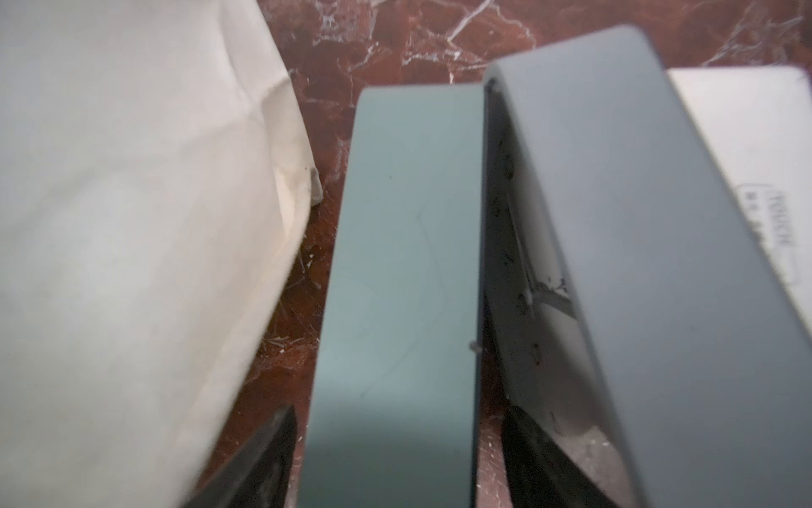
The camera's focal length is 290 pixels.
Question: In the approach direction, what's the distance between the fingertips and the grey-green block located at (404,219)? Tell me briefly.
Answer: Approx. 1.7 cm.

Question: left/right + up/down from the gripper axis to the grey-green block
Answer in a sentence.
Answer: Move 0.2 cm right and 5.9 cm up to align with the grey-green block.

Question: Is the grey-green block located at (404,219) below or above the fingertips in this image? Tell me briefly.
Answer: In the image, the grey-green block located at (404,219) is above the fingertips.

